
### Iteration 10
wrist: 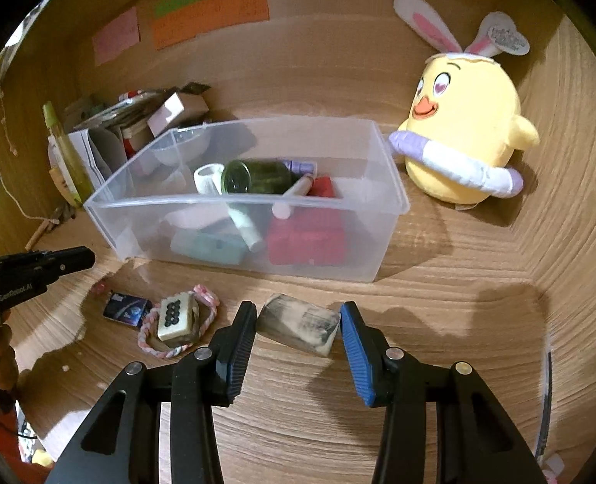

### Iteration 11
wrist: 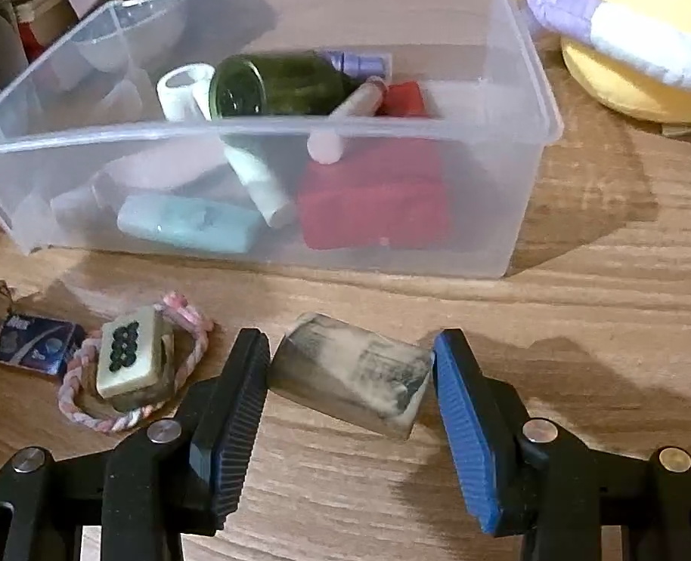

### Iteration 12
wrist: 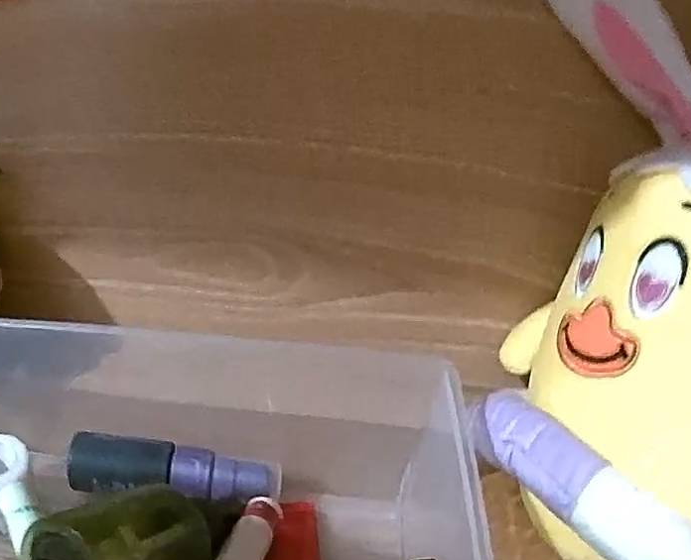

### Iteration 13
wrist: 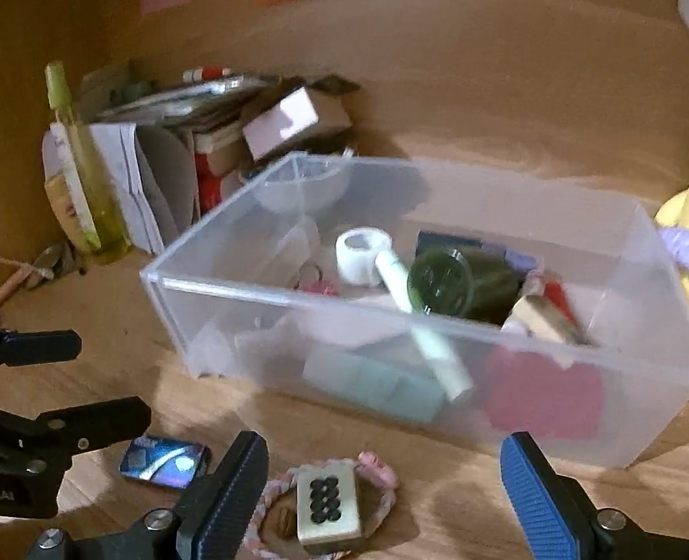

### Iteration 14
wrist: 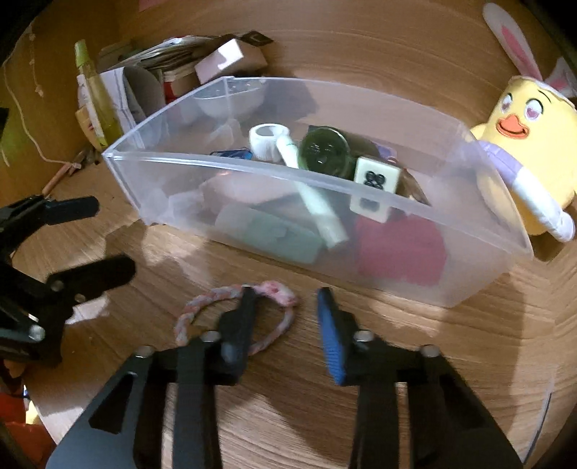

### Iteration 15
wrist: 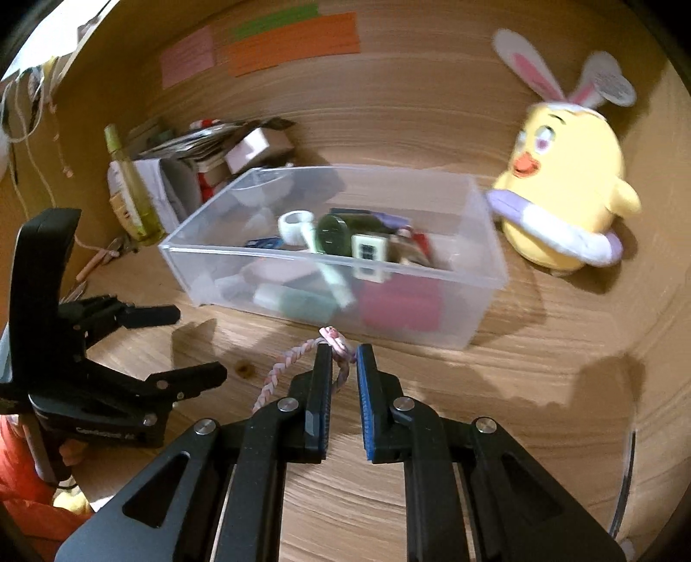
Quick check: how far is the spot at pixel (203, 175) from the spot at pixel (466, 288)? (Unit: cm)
36cm
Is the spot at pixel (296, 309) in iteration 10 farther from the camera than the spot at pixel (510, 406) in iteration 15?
no
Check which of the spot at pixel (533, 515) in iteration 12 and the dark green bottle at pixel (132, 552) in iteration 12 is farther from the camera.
the spot at pixel (533, 515) in iteration 12
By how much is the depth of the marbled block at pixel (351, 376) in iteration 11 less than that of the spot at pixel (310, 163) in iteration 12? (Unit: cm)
19cm
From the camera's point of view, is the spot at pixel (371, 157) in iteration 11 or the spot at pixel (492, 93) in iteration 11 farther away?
the spot at pixel (492, 93) in iteration 11
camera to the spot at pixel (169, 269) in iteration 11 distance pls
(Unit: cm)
20cm
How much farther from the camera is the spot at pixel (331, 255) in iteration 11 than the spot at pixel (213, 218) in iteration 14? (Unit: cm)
5cm
